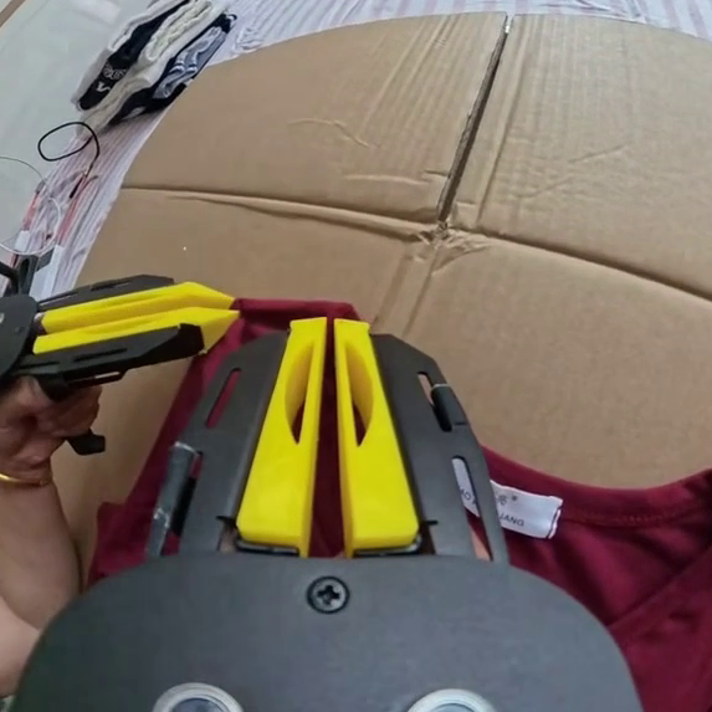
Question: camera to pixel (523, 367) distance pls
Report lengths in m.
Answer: I'd say 0.237 m.

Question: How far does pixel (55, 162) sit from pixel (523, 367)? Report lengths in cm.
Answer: It comes to 159.8 cm.

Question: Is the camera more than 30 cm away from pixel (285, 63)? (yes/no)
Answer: Yes

